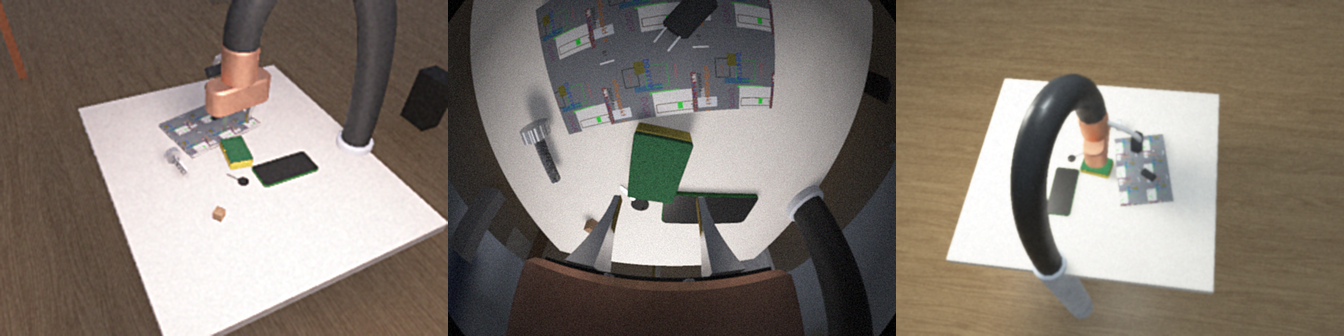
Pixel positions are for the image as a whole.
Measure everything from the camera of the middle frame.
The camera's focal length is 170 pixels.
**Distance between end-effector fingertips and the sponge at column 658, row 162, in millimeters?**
Around 50 mm, I'd say.

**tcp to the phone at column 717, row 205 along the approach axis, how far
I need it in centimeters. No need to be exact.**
Approx. 7 cm.

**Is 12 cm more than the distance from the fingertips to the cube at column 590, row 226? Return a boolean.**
false

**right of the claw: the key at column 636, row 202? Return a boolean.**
false

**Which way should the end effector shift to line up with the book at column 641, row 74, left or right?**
My answer: left.

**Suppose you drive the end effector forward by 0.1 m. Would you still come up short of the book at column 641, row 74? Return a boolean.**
false

